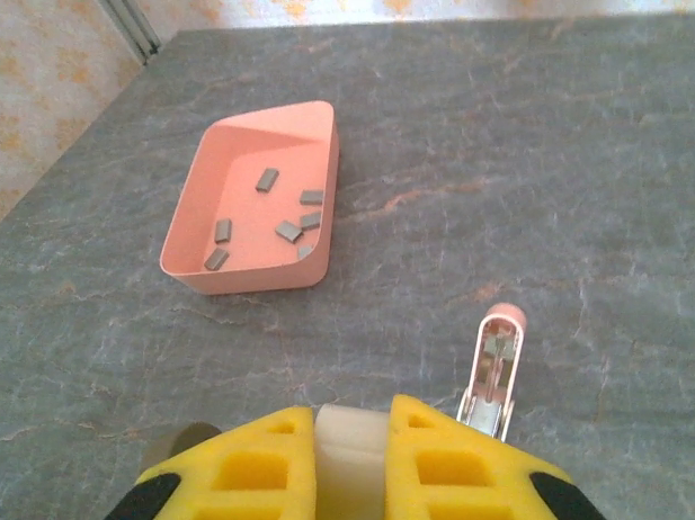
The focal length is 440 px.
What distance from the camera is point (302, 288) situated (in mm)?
347

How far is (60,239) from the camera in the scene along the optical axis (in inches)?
18.20

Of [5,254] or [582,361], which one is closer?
[582,361]

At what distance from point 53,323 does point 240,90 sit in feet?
1.074

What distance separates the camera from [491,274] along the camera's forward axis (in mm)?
312

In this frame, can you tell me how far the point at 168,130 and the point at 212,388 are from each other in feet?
1.134

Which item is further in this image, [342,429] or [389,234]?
[389,234]

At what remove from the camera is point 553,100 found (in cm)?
39.2

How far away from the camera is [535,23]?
0.463 meters

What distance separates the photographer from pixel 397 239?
13.80 inches

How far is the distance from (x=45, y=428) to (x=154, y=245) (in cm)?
17.1

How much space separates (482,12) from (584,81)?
161mm

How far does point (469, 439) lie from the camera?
7.3 centimetres

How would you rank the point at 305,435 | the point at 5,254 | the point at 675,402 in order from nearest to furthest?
the point at 305,435 < the point at 675,402 < the point at 5,254

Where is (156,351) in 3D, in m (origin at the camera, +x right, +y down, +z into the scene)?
(-0.152, 0.073, 0.349)

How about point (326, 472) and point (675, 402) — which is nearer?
point (326, 472)

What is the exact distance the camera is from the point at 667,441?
23.1 centimetres

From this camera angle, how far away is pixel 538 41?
0.444 meters

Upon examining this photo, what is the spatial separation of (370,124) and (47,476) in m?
0.394

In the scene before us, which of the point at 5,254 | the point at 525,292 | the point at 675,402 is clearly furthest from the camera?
the point at 5,254

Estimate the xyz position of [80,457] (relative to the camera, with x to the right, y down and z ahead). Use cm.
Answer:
(-19.1, 14.1, 31.4)

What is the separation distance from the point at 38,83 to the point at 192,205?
398mm

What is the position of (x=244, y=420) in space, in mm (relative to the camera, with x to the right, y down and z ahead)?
(-70, 109, 299)
